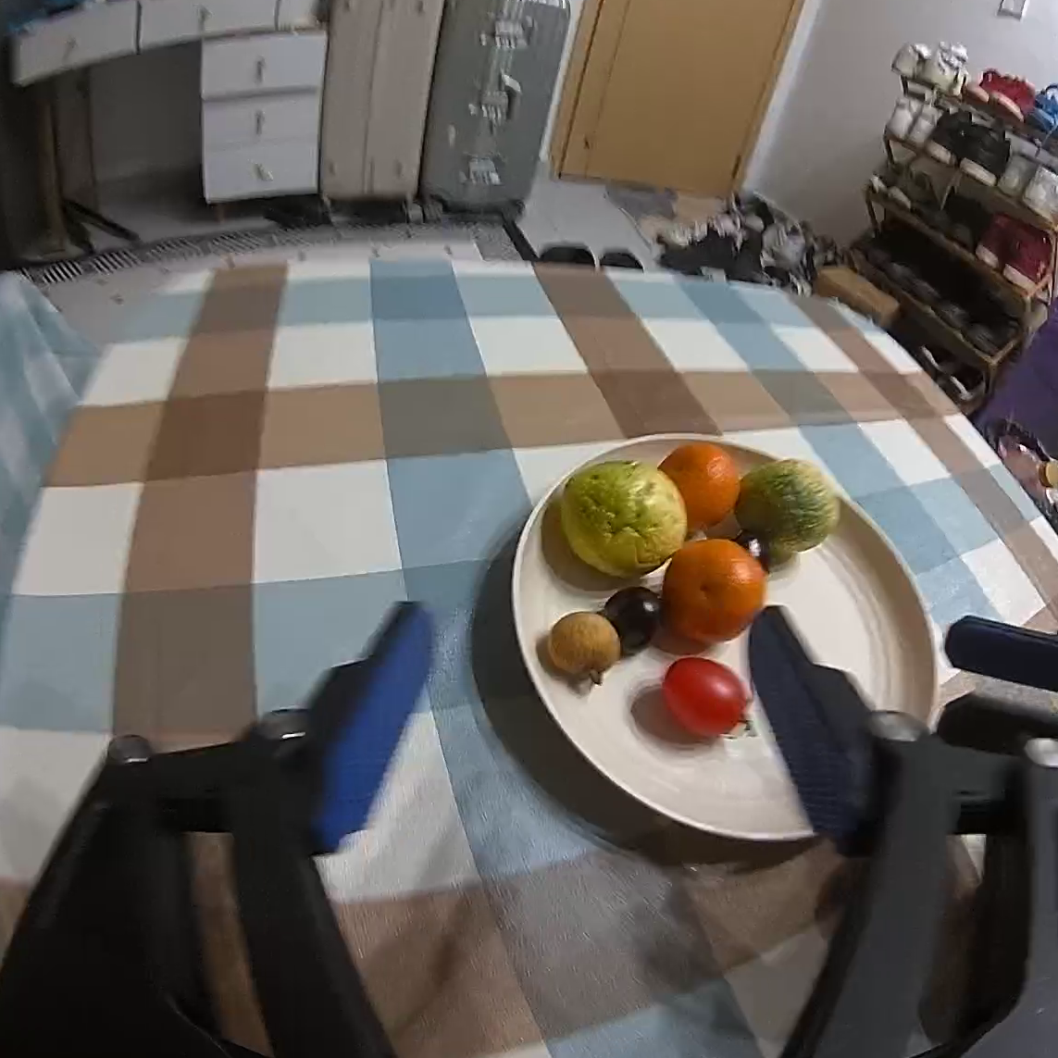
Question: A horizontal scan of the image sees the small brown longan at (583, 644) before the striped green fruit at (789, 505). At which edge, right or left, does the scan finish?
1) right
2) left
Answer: 1

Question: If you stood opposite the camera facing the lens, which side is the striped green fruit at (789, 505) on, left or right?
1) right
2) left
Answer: 2

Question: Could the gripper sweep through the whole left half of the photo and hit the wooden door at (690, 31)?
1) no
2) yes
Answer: 1

